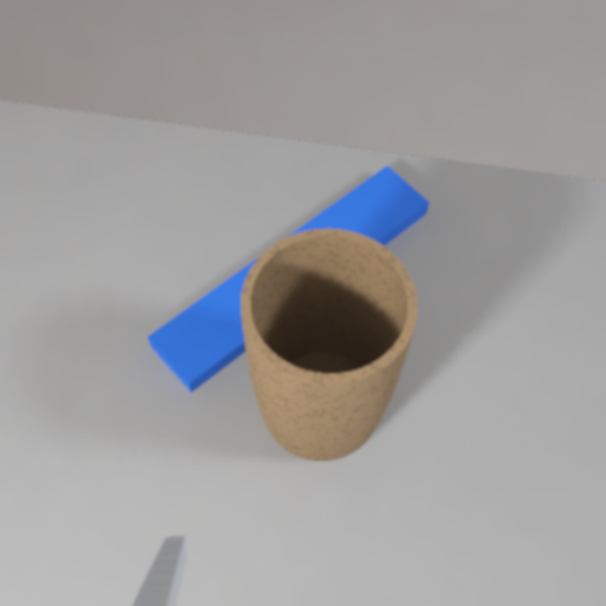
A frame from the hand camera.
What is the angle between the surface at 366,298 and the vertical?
2 deg
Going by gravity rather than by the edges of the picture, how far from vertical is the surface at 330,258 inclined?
0 deg
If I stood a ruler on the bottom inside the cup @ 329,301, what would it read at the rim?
0.10 meters
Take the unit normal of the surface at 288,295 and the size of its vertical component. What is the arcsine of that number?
1 deg
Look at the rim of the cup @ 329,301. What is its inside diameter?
0.06 meters
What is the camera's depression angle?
61 deg
